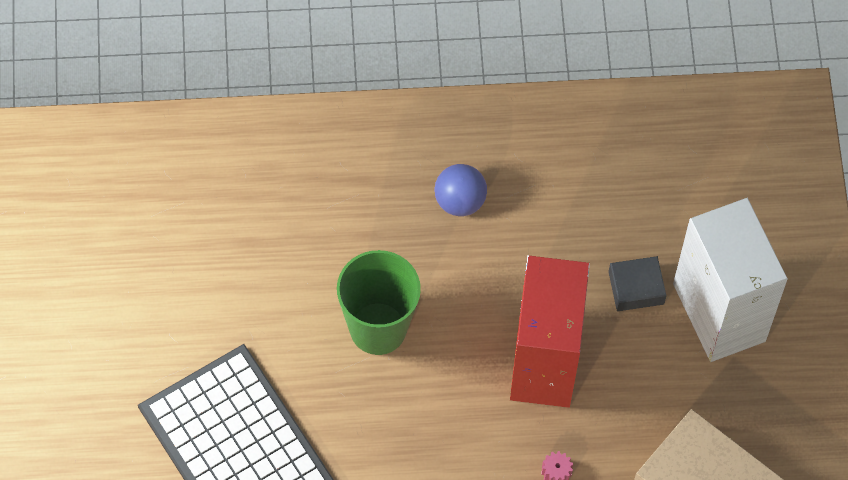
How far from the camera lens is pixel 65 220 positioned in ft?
9.864

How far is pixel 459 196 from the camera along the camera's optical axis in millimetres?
2972

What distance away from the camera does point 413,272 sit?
9.420 ft

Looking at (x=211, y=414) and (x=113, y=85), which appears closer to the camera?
(x=211, y=414)

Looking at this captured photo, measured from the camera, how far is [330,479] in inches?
113.23

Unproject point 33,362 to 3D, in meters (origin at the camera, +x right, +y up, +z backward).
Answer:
(-0.413, -0.130, -2.938)

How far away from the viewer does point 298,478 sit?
2.876 meters

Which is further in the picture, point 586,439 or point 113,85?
point 113,85

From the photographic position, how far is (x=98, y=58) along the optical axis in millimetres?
3849

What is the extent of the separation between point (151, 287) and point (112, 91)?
2.953 feet

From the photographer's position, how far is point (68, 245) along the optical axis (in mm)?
2994

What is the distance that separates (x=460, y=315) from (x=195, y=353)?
0.935ft

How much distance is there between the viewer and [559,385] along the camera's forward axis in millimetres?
2874

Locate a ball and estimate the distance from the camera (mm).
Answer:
[460,190], 2971 mm

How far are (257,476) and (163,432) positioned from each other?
110 mm

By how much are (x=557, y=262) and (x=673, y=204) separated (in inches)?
9.88

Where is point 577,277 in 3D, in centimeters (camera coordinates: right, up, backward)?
(15.6, -3.8, -282.0)

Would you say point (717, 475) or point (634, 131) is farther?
point (634, 131)
